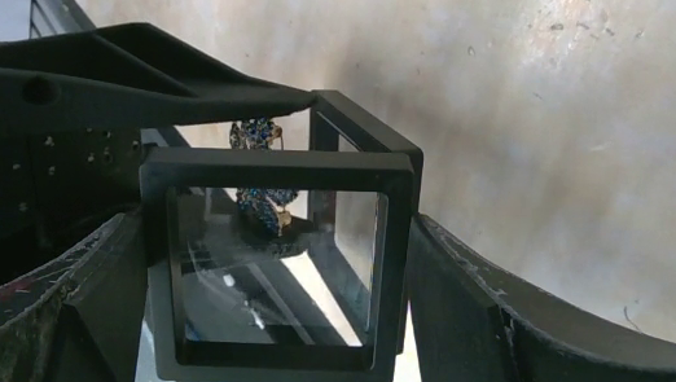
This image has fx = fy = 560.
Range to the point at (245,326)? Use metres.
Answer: About 0.170 metres from the camera.
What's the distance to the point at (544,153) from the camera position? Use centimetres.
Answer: Maybe 16.5 centimetres.
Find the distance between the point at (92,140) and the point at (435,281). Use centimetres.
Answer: Roughly 14.0 centimetres.
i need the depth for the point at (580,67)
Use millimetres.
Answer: Roughly 154 millimetres.
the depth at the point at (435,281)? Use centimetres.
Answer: Maybe 11.7 centimetres.
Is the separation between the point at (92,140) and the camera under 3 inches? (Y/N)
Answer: N
